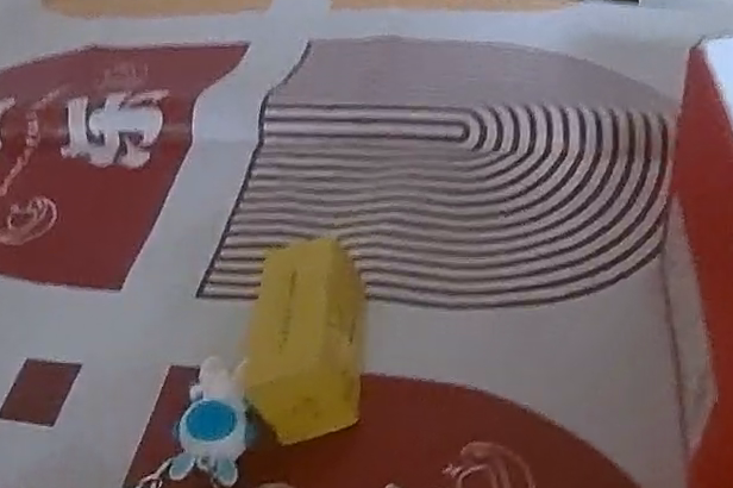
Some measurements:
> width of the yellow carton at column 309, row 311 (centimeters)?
The yellow carton at column 309, row 311: about 4.1 cm.
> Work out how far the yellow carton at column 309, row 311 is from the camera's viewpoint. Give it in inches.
Looks like 12.5 in.
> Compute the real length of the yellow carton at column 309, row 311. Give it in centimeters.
Probably 7.8 cm.
